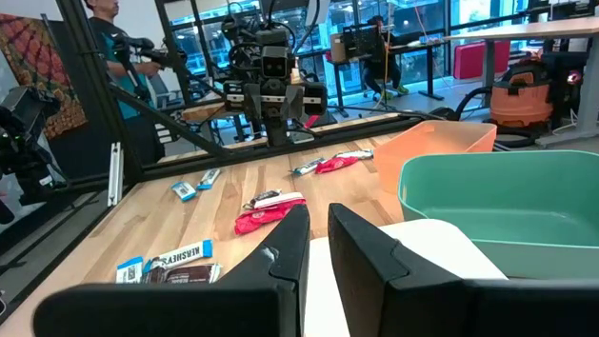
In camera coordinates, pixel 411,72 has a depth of 4415 mm.
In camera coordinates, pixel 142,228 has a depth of 518 mm.
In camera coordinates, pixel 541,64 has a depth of 2583 mm.
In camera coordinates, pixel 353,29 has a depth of 3888 mm.
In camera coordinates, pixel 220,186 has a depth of 640 mm.
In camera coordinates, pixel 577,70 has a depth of 2545 mm.
